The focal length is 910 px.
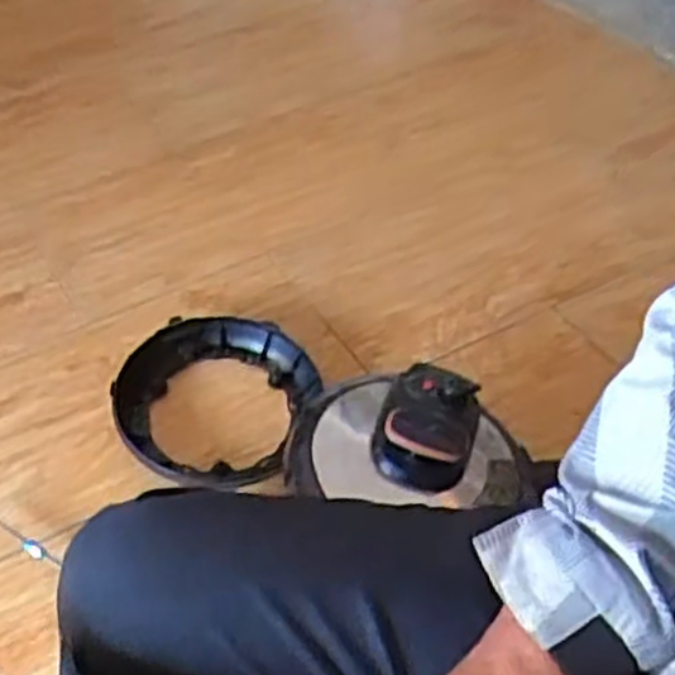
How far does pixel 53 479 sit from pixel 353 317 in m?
0.484

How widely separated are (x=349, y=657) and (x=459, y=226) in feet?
3.602

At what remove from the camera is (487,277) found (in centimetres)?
141.7

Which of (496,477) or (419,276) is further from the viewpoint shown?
(419,276)

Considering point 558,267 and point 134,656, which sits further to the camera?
point 558,267

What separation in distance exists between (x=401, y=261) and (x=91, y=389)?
515 mm

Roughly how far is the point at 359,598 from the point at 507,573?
7.4cm

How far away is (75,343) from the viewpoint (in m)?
1.264

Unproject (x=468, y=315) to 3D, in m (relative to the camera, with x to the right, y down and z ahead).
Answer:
(0.183, -0.029, 1.354)

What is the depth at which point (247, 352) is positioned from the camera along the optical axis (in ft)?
4.135

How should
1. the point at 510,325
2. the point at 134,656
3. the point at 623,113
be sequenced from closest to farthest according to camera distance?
the point at 134,656
the point at 510,325
the point at 623,113

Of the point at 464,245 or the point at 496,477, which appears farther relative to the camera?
the point at 464,245

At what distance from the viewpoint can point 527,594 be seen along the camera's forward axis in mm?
424

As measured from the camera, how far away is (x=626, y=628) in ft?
1.340

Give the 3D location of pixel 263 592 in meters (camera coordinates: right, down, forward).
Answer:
(-0.038, 0.129, 0.452)

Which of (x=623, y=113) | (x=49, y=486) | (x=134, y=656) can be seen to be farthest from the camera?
(x=623, y=113)

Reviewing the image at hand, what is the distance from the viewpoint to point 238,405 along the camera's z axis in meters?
1.210

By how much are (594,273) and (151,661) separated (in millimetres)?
1133

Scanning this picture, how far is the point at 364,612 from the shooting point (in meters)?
0.458

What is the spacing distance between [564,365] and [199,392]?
1.681 ft

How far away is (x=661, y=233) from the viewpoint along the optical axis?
1532mm

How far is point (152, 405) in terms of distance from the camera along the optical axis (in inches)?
46.28

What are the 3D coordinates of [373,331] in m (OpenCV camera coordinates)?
(0.047, -0.006, 1.316)
